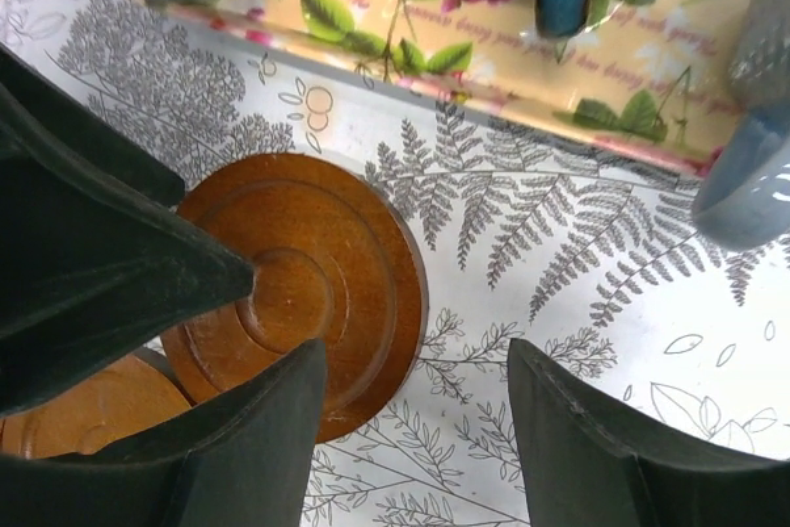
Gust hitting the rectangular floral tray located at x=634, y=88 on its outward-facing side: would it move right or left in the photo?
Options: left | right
left
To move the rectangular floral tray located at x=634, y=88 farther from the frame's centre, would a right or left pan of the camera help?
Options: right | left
left
